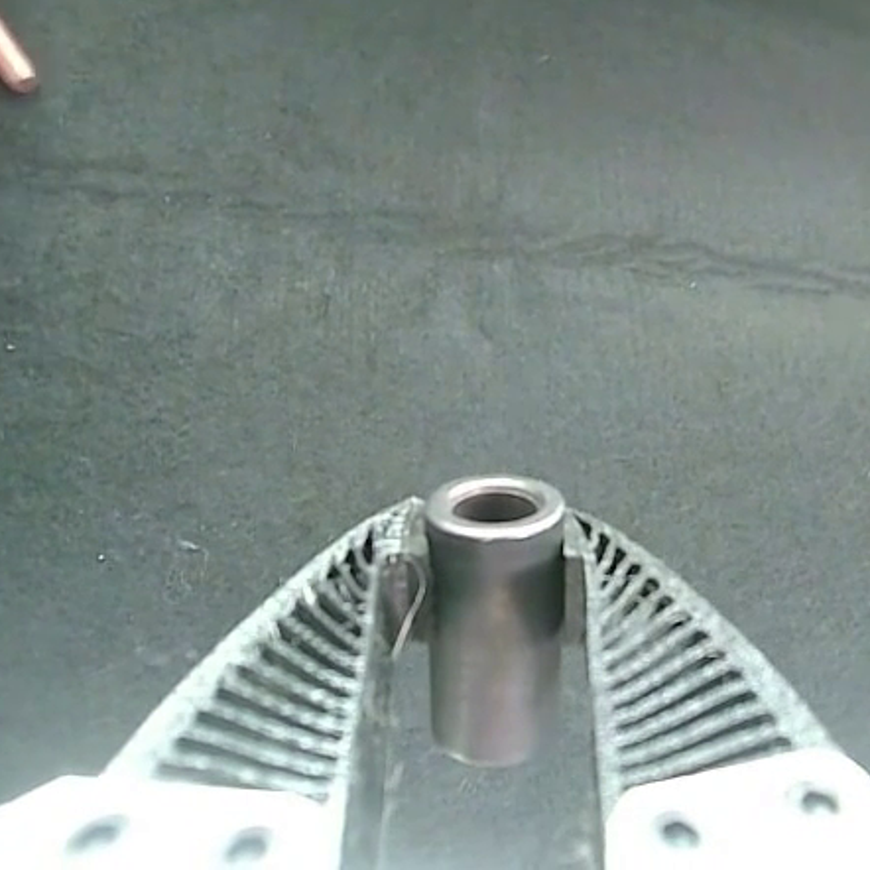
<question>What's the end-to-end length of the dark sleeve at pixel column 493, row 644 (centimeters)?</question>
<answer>About 4.2 centimeters.</answer>
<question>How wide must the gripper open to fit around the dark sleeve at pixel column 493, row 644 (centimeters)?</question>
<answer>About 1.9 centimeters, judging by the image.</answer>
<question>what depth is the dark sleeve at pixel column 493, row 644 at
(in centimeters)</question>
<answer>12.4 centimeters or so.</answer>
